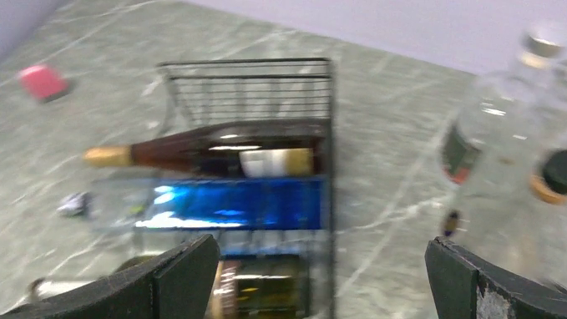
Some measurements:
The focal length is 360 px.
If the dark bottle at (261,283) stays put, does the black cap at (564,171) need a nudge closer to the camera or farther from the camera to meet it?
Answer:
farther
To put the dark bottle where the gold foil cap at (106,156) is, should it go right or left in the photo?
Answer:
left
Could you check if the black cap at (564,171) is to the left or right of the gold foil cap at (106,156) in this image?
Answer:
right
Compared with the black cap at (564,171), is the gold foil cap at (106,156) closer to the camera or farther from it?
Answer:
farther
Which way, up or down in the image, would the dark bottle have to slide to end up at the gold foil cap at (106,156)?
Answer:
up
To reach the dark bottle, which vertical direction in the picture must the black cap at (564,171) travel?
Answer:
down
